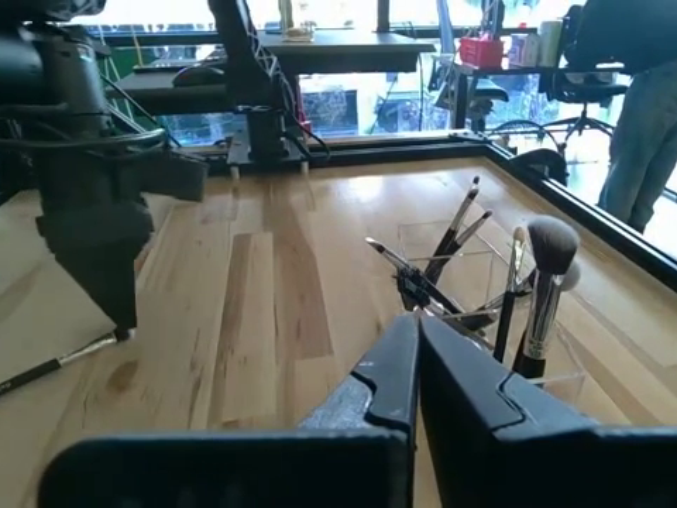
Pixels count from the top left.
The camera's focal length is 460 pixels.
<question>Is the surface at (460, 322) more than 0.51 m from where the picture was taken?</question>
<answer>no</answer>
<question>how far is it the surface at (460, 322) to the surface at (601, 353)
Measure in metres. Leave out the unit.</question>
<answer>0.131</answer>
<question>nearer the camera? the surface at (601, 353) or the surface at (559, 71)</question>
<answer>surface at (601, 353)</answer>
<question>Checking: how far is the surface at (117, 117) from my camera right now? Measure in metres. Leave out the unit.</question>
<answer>0.357</answer>
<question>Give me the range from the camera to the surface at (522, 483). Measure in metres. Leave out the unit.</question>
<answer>0.049</answer>
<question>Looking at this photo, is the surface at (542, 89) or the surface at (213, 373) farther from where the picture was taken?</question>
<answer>surface at (542, 89)</answer>
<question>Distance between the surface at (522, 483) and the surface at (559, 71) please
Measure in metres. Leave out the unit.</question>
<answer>2.654</answer>
